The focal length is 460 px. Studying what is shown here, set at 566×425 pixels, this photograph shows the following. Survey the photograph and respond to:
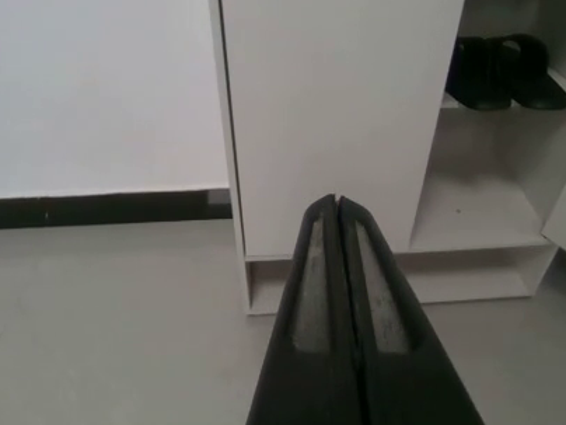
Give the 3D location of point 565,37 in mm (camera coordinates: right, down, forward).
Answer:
(446, -277, 711)

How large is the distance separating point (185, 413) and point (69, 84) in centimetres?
59.7

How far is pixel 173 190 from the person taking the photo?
97.5 cm

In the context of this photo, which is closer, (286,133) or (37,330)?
(286,133)

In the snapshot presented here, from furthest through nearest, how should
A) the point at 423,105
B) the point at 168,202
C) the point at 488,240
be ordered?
the point at 168,202
the point at 488,240
the point at 423,105

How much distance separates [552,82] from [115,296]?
32.58 inches

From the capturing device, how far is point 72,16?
29.81 inches

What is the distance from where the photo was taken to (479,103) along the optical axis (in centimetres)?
62.9

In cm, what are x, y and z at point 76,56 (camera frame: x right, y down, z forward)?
(-35.0, -26.3, 79.6)

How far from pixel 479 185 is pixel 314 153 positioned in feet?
1.42

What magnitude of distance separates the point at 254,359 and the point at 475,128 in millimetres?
639

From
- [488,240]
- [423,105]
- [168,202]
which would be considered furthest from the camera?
[168,202]

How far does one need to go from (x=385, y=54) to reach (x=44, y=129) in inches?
26.24

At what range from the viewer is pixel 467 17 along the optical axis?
31.04 inches

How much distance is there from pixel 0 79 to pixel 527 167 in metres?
0.95

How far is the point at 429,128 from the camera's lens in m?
0.59

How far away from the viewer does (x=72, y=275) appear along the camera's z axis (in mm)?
908

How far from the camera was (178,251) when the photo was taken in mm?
947

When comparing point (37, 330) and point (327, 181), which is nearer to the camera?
point (327, 181)

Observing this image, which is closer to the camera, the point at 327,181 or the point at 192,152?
the point at 327,181

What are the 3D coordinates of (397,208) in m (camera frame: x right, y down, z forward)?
(0.171, -0.006, 0.677)

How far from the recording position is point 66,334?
0.81m

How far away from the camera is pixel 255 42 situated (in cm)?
49.9
